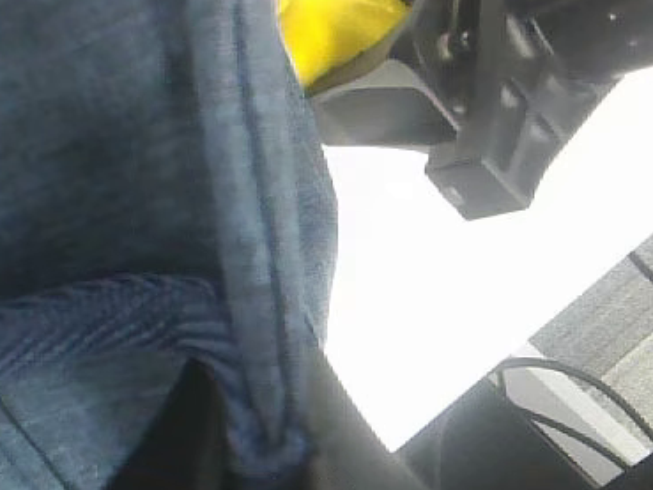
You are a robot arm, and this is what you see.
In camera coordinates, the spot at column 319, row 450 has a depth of 9 centimeters.
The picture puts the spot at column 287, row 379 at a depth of 11 centimeters.
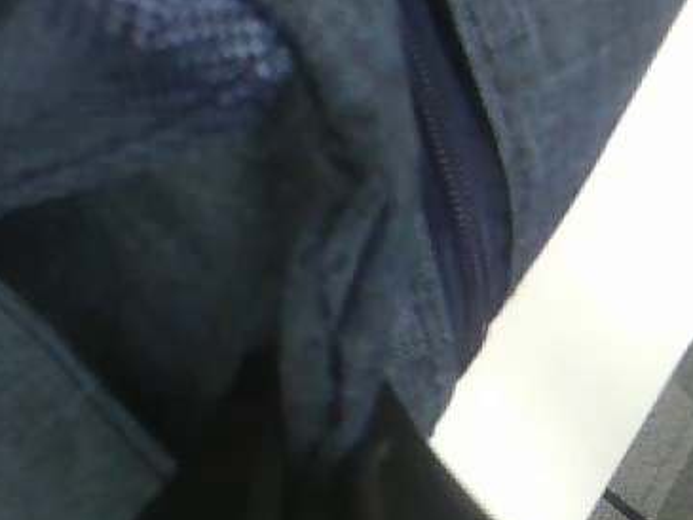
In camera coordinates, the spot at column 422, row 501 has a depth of 9 centimeters.
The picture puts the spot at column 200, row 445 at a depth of 10 centimeters.
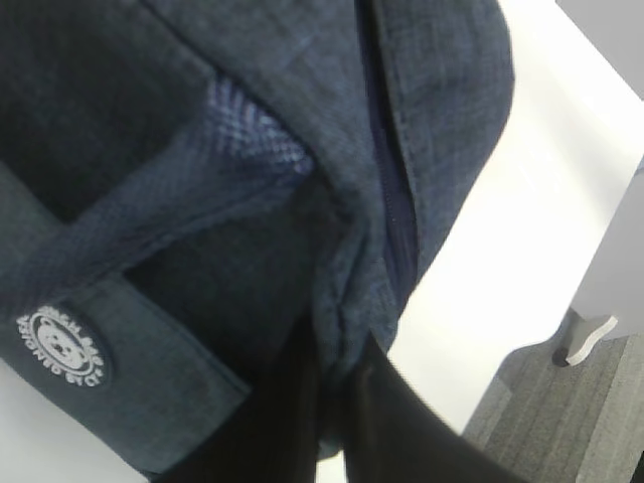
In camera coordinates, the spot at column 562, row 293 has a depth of 37 centimeters.
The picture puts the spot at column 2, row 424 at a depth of 19 centimeters.
